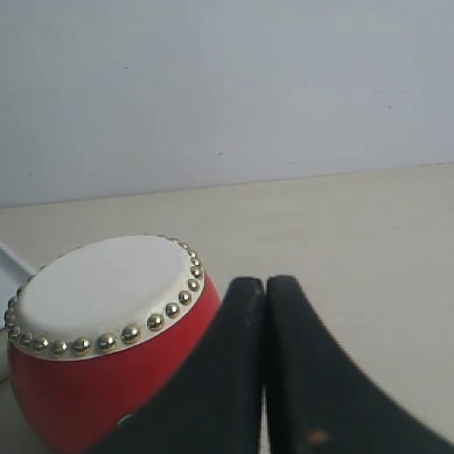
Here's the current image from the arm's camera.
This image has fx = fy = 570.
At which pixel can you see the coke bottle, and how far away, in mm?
Not visible
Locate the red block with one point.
Not in the image
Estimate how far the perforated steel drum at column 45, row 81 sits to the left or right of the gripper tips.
Perforated steel drum not visible
How far across, left or right, is the drum at column 99, row 375 from the jaws?
Left 86 mm
